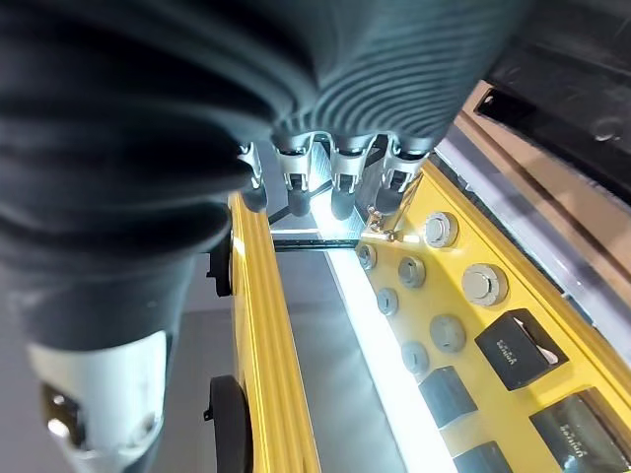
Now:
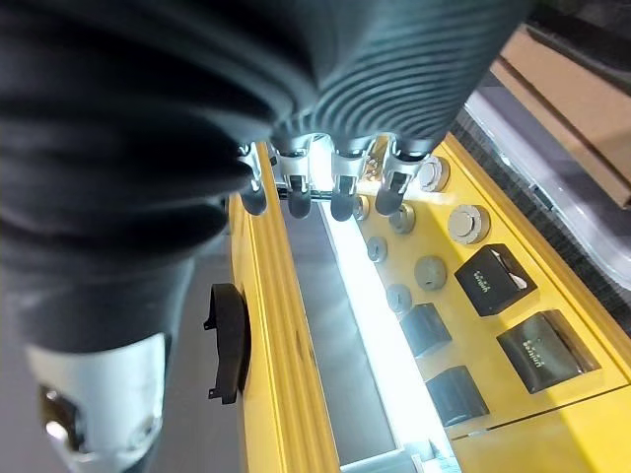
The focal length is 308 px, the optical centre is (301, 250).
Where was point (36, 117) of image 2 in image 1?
on the gripper
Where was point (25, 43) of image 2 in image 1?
on the gripper
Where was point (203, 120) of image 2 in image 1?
on the gripper
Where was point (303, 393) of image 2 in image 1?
out of view
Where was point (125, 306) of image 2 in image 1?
on the gripper
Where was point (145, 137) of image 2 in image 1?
on the gripper
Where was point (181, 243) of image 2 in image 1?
on the gripper
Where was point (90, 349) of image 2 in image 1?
on the gripper
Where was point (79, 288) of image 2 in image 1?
on the gripper
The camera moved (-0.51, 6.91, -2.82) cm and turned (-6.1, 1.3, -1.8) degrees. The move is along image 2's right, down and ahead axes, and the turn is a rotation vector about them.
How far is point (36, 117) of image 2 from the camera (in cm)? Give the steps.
Same point in image 1: it moves with the camera, so can't triangulate
Depth: about 4.9 cm
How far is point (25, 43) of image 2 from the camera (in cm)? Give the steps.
Same point in image 1: it moves with the camera, so can't triangulate
Depth: about 4.4 cm
